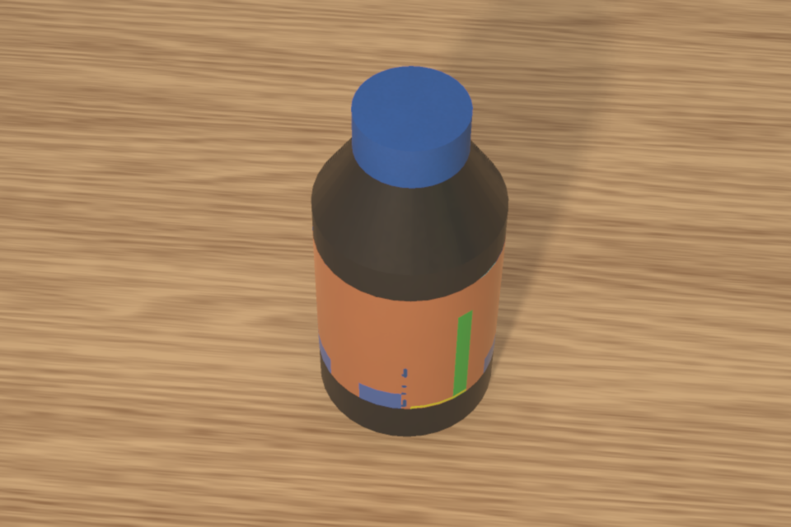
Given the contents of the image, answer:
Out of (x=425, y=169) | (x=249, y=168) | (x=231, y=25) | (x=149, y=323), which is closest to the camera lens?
(x=425, y=169)

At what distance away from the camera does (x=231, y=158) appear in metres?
0.487

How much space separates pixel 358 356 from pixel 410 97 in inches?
3.14

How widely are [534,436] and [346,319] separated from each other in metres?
0.074

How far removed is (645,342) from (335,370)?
100mm

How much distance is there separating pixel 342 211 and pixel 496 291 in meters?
0.054

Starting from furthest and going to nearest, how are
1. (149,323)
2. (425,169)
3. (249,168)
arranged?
(249,168), (149,323), (425,169)

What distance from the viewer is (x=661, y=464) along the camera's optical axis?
41.0 centimetres

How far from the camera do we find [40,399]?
1.387 ft

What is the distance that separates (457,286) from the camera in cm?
36.6

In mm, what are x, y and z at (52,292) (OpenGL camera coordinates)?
(-109, -9, -449)

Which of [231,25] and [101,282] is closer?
[101,282]

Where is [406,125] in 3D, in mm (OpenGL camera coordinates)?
(3, 34, -344)

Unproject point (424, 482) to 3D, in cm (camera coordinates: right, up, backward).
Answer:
(0.8, -6.3, -40.6)

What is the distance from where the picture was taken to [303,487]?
15.92 inches

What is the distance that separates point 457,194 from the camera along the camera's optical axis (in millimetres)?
354

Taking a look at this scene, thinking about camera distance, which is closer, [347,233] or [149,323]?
[347,233]

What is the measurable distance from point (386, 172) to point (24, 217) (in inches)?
6.78

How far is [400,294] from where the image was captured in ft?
1.192

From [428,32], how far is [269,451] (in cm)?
19.0

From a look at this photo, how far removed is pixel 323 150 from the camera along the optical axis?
48.9cm

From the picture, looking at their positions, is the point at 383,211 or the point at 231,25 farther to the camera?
the point at 231,25

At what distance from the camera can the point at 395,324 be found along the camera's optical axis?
373 mm
